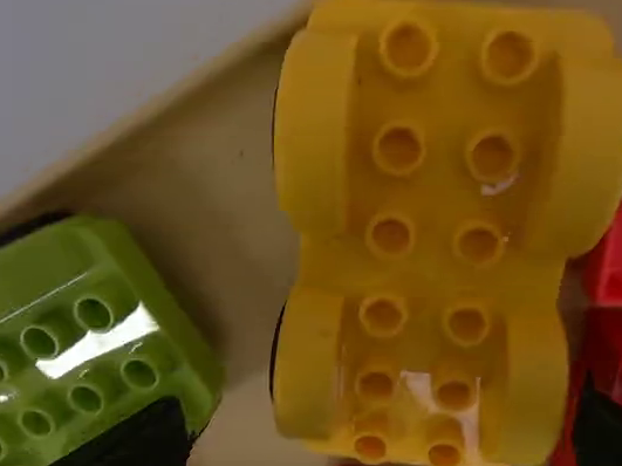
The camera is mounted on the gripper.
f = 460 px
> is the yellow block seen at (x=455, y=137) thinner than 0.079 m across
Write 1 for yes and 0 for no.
1
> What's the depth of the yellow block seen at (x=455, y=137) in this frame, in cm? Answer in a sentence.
The yellow block seen at (x=455, y=137) lies at roughly 7.8 cm from the camera.
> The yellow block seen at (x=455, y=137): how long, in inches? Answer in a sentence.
The maximum extent of the yellow block seen at (x=455, y=137) is roughly 3.5 in.
